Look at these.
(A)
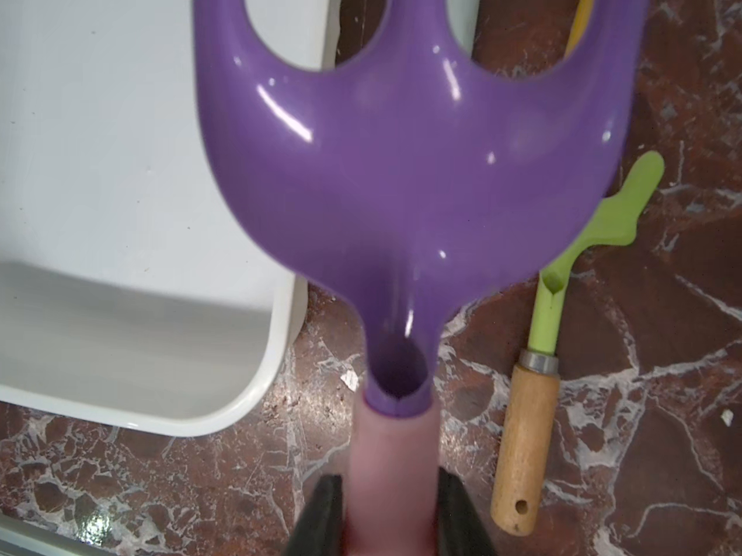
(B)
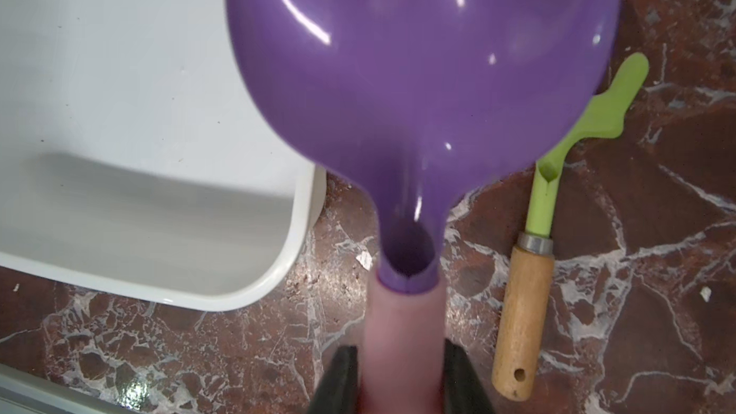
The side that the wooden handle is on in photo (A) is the right.
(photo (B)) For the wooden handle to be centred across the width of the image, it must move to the left.
